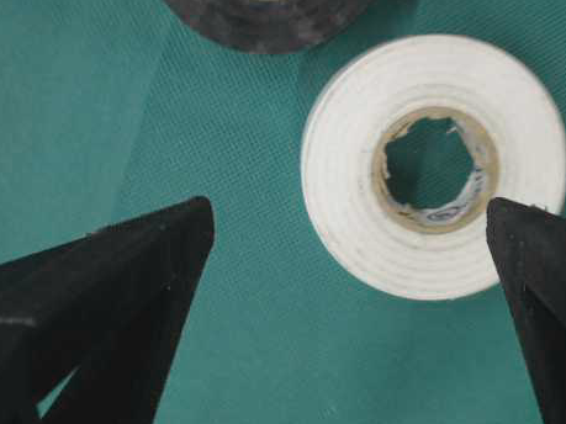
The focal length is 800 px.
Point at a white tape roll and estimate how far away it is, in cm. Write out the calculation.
Pixel: (410, 253)
Edges: (341, 265), (517, 61)
Size in pixels = sqrt((517 - 341)^2 + (265 - 61)^2) = 269 px
Actual size: about 7.4 cm
Distance from the camera = focal length * actual size / size in pixels = 800 * 7.4 / 269 = 22.0 cm
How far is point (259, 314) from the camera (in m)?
0.243
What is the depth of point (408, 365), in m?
0.250
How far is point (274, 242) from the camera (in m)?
0.240
